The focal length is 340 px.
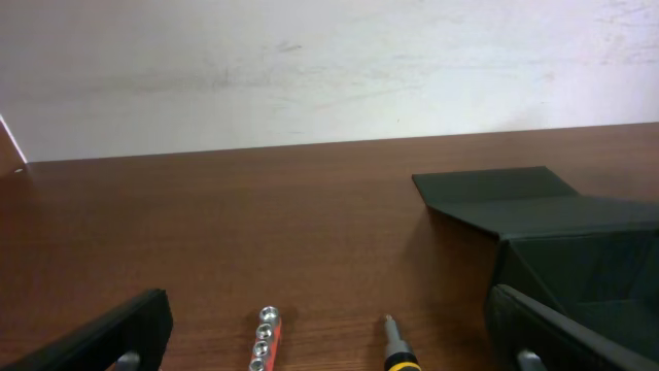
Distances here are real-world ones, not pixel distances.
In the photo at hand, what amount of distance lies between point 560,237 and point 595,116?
53.1 centimetres

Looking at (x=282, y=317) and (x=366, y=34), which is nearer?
(x=282, y=317)

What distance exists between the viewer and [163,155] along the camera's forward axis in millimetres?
620

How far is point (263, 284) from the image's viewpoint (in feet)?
1.088

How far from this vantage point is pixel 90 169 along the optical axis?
0.583 metres

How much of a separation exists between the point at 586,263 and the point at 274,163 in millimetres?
439

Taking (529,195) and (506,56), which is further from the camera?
(506,56)

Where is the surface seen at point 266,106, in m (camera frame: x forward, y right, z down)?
(0.594, -0.115, -0.142)

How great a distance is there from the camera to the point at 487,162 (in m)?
0.533

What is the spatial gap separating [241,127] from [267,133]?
0.155 feet

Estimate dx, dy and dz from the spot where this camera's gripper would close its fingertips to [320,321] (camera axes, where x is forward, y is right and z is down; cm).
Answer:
(19.7, -0.8, 8.4)

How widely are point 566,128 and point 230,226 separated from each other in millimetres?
642

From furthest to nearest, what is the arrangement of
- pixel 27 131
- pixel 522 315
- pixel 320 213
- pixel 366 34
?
1. pixel 27 131
2. pixel 366 34
3. pixel 320 213
4. pixel 522 315

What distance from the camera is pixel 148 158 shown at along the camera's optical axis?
0.609 meters

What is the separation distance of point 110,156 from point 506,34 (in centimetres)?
73.8

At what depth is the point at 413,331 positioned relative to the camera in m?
0.279

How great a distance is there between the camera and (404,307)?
300 millimetres

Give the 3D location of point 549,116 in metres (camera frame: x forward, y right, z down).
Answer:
(0.627, 0.413, -0.131)

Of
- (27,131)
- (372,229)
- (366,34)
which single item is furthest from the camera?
(27,131)

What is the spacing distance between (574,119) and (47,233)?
872 mm

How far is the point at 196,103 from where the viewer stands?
1.919 ft

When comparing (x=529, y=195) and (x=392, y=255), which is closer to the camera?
(x=392, y=255)

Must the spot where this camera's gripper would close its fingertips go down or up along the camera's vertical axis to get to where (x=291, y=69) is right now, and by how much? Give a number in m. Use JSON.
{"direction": "up", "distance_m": 0.231}

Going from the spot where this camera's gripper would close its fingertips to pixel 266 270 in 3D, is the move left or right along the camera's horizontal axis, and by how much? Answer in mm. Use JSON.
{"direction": "left", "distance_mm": 67}

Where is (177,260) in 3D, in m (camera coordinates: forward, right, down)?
(0.368, -0.169, 0.081)

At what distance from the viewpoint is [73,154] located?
2.029 feet

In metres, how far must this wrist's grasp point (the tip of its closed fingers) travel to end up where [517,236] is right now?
0.212
